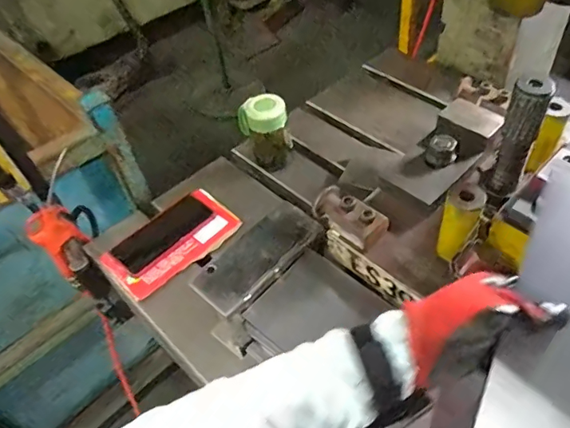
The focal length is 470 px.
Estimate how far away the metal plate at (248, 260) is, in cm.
57.5
